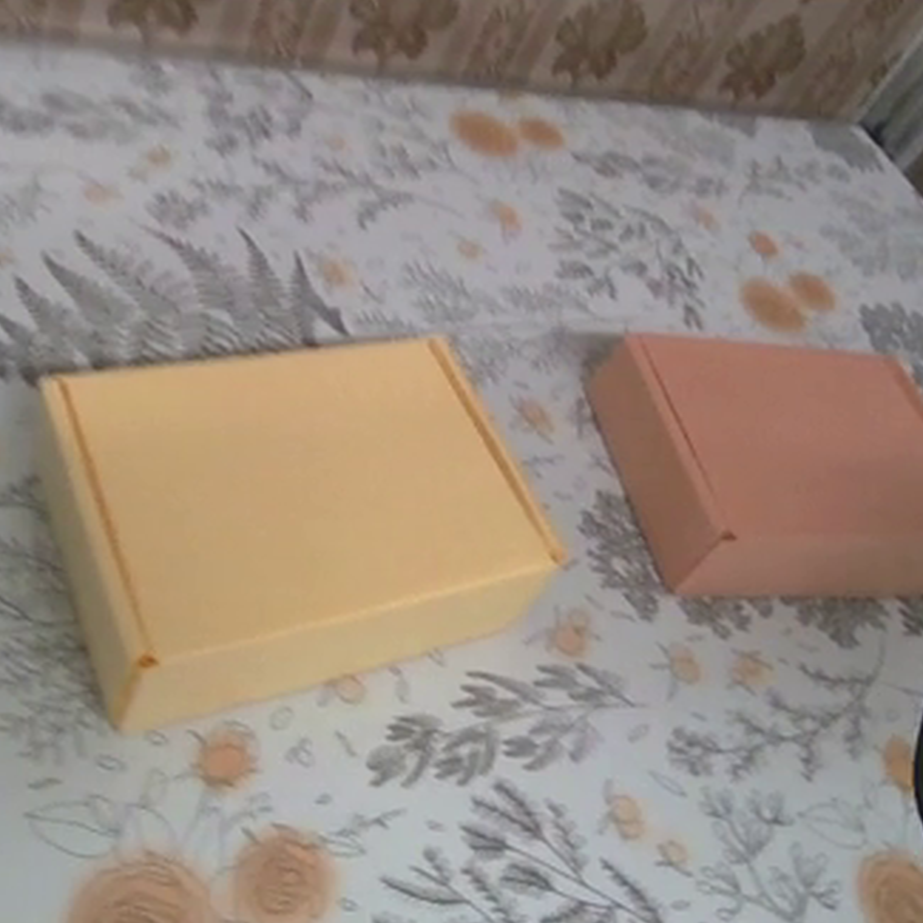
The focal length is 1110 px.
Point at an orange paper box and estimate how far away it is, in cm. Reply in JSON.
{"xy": [796, 467], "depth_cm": 44.5}
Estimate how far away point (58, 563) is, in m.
0.355
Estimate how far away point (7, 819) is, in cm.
29.9
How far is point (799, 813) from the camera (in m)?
0.384
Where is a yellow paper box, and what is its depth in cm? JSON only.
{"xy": [288, 515], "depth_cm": 34.4}
